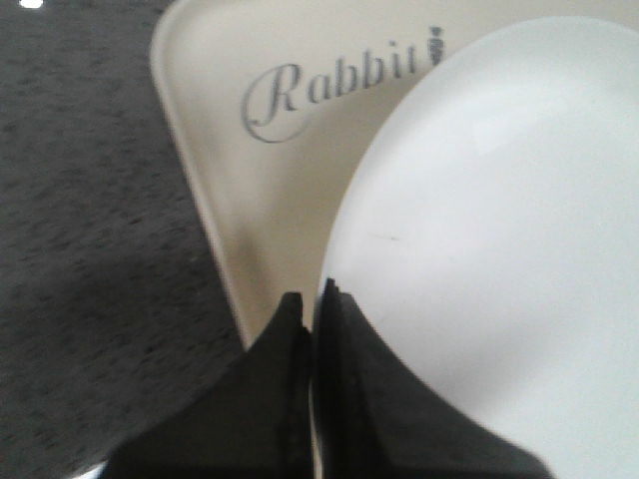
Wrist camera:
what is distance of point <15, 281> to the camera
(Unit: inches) approximately 6.9 inches
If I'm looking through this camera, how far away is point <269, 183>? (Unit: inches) approximately 7.9 inches
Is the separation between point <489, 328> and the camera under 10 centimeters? no
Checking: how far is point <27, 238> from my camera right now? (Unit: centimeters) approximately 17.9 centimeters
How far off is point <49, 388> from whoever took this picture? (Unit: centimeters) approximately 17.3 centimeters
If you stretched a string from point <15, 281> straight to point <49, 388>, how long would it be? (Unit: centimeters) approximately 4.0 centimeters
